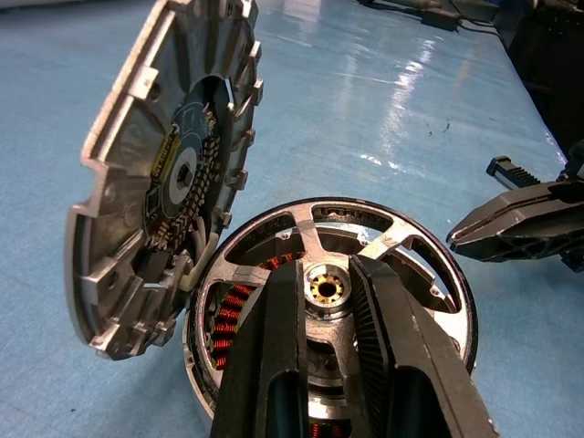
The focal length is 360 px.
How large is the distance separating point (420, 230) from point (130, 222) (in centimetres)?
9.0

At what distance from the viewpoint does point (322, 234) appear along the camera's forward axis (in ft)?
0.394

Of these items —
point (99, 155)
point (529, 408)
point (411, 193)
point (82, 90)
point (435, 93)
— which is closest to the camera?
point (99, 155)

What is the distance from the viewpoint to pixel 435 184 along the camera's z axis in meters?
0.266

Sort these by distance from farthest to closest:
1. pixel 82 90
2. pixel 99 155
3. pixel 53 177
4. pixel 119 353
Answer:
pixel 82 90
pixel 53 177
pixel 119 353
pixel 99 155

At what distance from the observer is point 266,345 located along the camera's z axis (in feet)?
0.219

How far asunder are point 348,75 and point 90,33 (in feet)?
0.936

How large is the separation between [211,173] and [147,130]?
0.043 m

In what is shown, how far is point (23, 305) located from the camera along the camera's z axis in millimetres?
144

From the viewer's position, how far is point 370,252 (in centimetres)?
11.3

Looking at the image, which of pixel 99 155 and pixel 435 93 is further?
pixel 435 93

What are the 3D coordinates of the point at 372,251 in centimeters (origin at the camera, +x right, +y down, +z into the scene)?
(2.5, 1.0, 11.3)

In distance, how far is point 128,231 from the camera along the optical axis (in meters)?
0.077

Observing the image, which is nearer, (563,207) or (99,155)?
(99,155)

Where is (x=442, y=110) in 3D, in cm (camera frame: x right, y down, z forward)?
(15.7, -11.5, 37.9)

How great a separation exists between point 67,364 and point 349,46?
0.503m

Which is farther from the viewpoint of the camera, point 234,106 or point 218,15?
point 234,106

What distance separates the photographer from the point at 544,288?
198 millimetres

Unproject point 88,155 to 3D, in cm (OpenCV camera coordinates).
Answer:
(-3.5, -1.1, 6.1)

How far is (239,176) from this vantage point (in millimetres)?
129

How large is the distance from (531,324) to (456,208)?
91mm

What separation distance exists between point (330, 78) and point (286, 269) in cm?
35.1

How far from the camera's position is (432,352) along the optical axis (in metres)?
0.064
